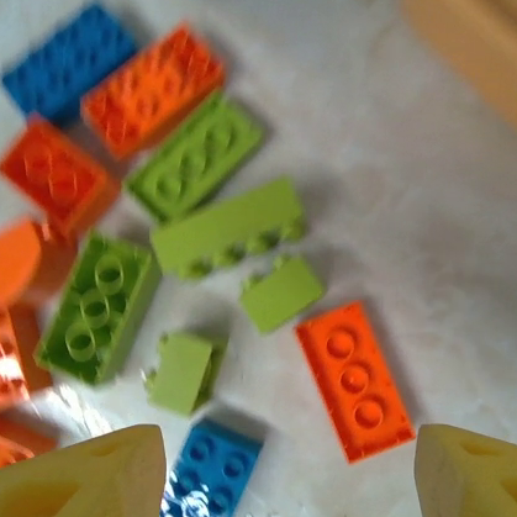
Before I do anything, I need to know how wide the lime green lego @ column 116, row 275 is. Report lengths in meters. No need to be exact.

0.04 m

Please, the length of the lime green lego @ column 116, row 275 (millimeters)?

63 mm

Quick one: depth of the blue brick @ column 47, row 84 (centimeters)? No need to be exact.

23 cm

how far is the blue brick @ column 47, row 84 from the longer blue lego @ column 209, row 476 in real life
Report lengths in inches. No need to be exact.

8 in

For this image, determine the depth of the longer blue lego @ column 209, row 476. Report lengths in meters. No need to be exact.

0.21 m

